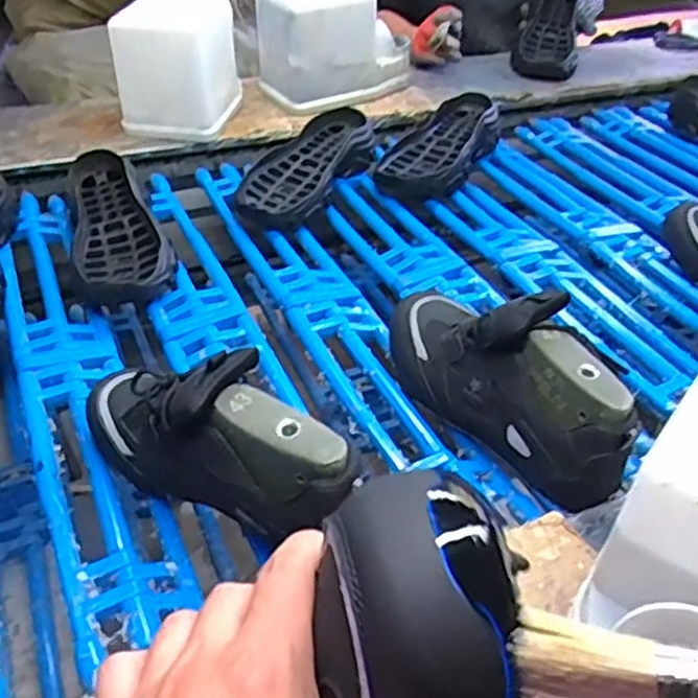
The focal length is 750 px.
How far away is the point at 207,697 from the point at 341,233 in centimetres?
86.3

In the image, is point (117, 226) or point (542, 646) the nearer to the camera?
point (542, 646)

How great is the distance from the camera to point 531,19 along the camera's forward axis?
156.7 cm

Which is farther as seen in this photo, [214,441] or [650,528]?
[214,441]

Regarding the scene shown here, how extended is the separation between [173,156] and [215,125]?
0.081 metres

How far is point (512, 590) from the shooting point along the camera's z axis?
198mm

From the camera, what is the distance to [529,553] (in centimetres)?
54.7

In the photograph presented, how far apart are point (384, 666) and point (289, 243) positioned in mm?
812

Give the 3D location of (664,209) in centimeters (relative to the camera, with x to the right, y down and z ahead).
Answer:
(46.2, -20.5, 109.7)

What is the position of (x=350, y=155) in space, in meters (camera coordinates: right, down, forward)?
(0.002, -0.289, 1.115)

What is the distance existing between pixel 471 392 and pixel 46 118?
865mm

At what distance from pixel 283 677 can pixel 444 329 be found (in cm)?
53.2

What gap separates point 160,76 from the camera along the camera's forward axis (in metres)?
1.086

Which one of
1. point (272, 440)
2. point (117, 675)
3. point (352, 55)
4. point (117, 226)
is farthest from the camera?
point (352, 55)

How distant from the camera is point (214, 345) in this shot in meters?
0.791

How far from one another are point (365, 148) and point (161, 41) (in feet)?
1.068

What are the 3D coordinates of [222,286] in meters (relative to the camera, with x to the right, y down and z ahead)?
(-0.144, -0.071, 0.851)

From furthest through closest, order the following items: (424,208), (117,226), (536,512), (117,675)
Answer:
1. (424,208)
2. (117,226)
3. (536,512)
4. (117,675)

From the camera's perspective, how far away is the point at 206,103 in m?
1.116

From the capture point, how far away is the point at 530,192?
1123 mm

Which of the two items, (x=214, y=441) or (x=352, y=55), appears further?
(x=352, y=55)

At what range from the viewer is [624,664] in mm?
181

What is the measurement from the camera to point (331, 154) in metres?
1.111
